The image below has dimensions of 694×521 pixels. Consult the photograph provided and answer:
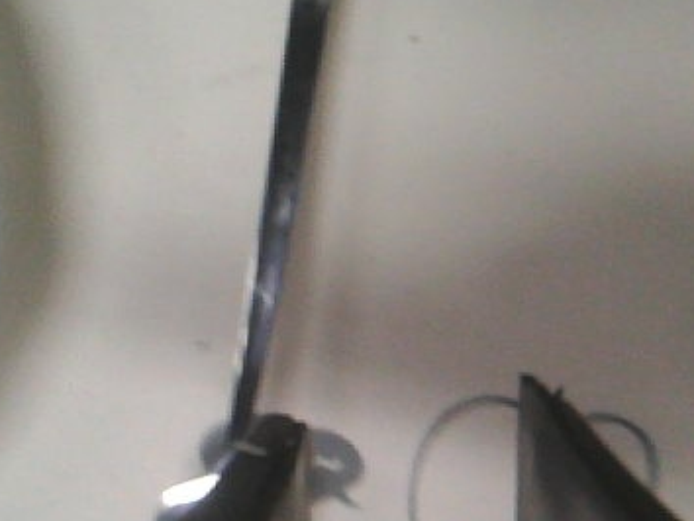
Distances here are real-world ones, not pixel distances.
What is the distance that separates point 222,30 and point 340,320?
0.058 meters

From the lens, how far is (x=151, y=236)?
183 mm

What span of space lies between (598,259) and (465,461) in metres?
0.047

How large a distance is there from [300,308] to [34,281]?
5.0 cm

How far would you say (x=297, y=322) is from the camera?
0.607 feet

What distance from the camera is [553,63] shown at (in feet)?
0.573

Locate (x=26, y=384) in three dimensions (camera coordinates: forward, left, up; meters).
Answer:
(0.189, 0.060, -0.023)

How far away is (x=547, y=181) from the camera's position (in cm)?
17.9

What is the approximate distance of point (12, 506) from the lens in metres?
0.193

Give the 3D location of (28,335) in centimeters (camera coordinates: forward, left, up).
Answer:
(18.7, 6.0, -1.4)

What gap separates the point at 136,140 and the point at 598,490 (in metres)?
0.117

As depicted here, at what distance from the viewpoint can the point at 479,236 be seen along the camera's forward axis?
18.1 centimetres

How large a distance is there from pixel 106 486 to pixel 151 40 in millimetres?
86

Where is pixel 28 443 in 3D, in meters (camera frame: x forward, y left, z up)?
(0.191, 0.060, -0.035)

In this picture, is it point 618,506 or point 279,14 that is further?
point 279,14

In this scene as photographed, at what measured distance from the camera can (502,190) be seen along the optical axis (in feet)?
0.588

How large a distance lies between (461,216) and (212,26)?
0.189ft

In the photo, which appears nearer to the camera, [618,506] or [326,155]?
[618,506]

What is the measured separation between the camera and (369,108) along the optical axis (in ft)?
0.583

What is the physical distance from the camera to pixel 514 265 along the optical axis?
0.182 m
